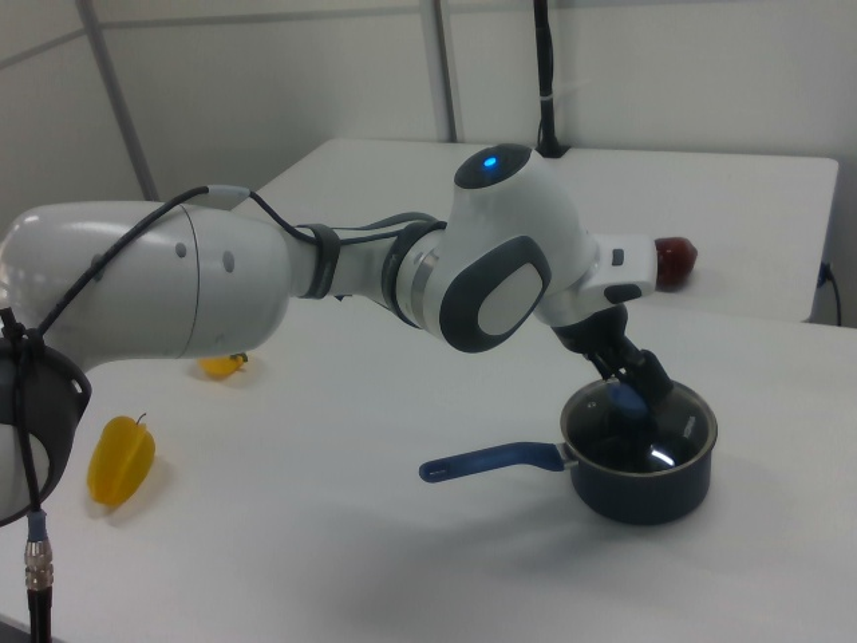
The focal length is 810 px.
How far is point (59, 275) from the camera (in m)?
0.495
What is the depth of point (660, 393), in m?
0.816
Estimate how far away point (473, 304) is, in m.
0.669
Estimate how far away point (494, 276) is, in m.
0.671
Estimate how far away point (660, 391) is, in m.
0.816
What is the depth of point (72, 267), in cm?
49.8
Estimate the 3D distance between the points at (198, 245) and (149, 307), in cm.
5.2
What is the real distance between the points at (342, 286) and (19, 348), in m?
0.311
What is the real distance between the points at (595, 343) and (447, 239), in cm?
20.3
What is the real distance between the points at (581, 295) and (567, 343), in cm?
8.5
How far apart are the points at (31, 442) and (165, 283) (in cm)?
12.5
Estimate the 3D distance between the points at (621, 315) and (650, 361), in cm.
5.2
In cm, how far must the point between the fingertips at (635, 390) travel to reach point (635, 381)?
7.5
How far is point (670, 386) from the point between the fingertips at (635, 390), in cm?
9.0
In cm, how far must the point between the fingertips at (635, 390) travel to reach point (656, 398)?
9.1
